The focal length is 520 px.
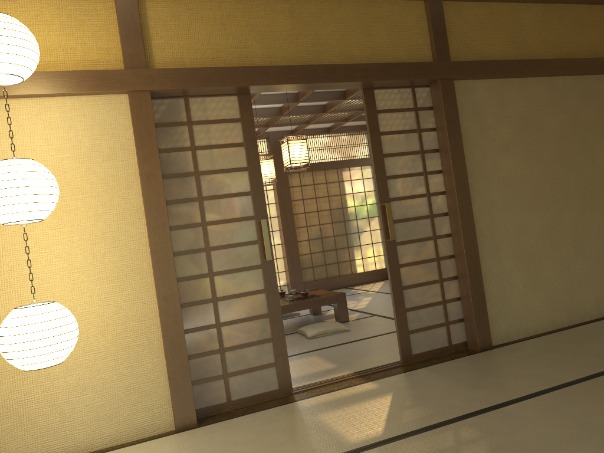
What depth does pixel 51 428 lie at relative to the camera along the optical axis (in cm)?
318

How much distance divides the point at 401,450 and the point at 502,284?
224 cm

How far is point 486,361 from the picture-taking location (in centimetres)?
390

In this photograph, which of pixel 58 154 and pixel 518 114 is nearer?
pixel 58 154

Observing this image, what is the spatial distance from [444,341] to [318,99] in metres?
4.08

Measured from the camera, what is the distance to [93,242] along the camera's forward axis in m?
3.32

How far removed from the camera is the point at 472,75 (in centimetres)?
434

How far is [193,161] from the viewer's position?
3.69 m

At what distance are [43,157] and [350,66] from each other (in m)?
2.23

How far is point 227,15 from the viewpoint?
12.2 feet

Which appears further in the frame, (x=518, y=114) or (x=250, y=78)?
(x=518, y=114)

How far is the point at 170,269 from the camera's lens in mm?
3427

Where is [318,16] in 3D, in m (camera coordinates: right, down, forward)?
(0.12, -1.59, 3.96)

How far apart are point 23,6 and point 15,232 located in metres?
1.41

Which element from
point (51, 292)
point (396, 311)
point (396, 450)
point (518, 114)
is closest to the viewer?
point (396, 450)

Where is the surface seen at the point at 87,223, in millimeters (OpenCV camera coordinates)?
(-1362, -21, 3313)

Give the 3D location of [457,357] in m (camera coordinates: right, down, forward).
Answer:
(1.22, 1.03, 4.11)

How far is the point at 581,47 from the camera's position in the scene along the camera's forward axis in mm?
4877

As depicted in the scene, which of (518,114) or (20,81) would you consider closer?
(20,81)

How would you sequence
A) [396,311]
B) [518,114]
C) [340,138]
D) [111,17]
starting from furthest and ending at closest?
[340,138], [518,114], [396,311], [111,17]

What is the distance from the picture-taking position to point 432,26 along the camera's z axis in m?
4.25

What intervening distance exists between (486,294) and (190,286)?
7.95 feet

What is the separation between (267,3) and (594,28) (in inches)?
127
